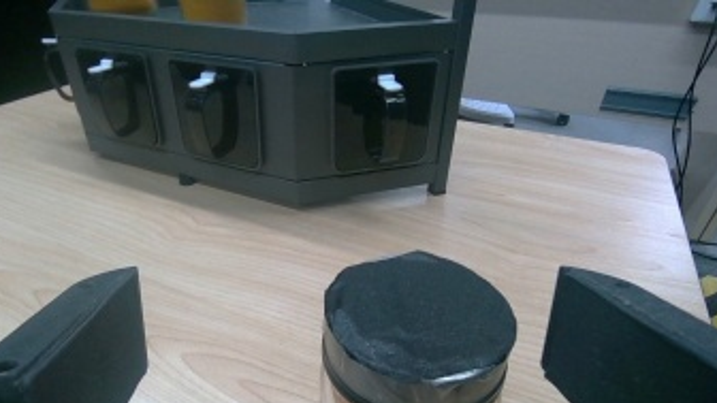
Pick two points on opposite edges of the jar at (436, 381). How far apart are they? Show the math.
Real span: about 4.8 cm
Edge pixels: (323, 381), (502, 381)
Span in the image = 502 - 323 = 179 px
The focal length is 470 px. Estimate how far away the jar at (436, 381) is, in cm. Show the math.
Distance = focal length * real span / span in the image = 470 * 4.8 / 179 = 12.6 cm
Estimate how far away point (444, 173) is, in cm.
39.7
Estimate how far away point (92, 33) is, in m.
0.40
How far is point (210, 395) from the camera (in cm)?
22.8
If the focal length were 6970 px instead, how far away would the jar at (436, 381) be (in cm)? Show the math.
Distance = focal length * real span / span in the image = 6970 * 4.8 / 179 = 186.9 cm
